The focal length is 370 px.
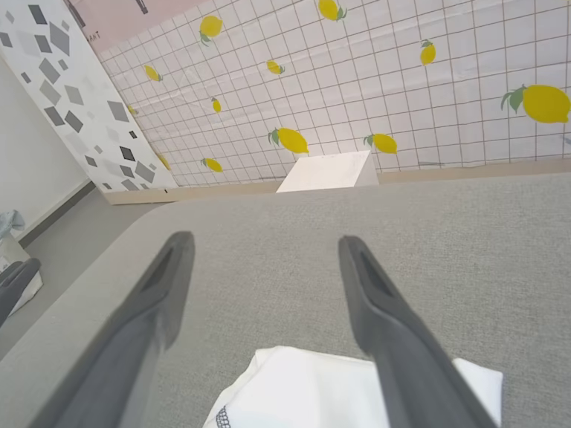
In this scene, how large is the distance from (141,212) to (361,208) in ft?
4.484

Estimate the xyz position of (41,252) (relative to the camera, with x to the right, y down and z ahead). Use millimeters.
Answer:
(-1189, 188, 1683)

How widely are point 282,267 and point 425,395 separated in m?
0.334

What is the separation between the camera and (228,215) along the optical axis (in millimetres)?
539

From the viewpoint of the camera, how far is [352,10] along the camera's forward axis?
78.5cm

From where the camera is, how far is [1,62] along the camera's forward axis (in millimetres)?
1630

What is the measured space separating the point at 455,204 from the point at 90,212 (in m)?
1.897

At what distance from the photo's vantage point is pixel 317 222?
0.444 metres

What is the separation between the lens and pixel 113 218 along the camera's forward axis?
5.471 ft

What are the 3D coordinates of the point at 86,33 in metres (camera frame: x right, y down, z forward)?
(-0.635, -0.579, 1.108)

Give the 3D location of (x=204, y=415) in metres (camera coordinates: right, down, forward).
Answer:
(-0.064, 0.162, 0.289)

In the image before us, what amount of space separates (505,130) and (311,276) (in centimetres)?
68.0

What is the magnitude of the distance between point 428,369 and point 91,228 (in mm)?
1875

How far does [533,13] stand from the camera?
0.673 meters

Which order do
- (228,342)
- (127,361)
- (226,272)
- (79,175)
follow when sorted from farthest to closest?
(79,175), (226,272), (228,342), (127,361)

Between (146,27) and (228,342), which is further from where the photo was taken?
(146,27)

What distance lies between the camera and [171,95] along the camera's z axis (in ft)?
3.731

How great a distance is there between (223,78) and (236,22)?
164 millimetres

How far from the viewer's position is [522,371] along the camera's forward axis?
239 mm

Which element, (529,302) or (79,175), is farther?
(79,175)

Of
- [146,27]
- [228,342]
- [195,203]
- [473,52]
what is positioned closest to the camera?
[228,342]

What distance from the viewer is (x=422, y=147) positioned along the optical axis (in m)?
0.926

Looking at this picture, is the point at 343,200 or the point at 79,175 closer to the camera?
the point at 343,200
